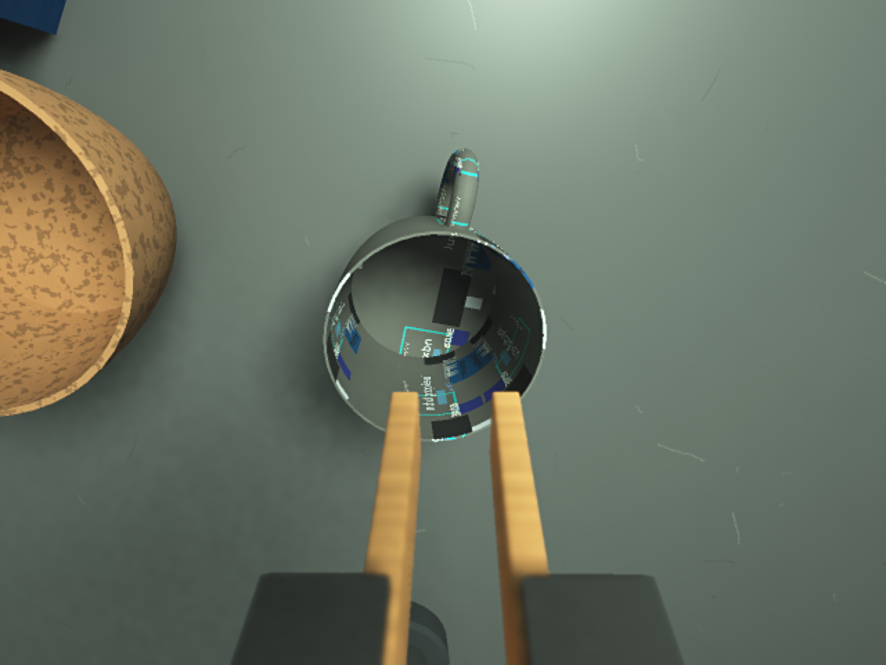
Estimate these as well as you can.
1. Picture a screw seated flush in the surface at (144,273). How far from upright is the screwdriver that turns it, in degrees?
88 degrees
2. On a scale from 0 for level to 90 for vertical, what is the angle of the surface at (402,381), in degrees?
86 degrees
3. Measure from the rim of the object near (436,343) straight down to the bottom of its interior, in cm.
8 cm
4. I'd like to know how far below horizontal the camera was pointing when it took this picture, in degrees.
70 degrees
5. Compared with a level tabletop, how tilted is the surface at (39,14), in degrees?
90 degrees
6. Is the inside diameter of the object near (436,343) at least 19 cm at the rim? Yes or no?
no
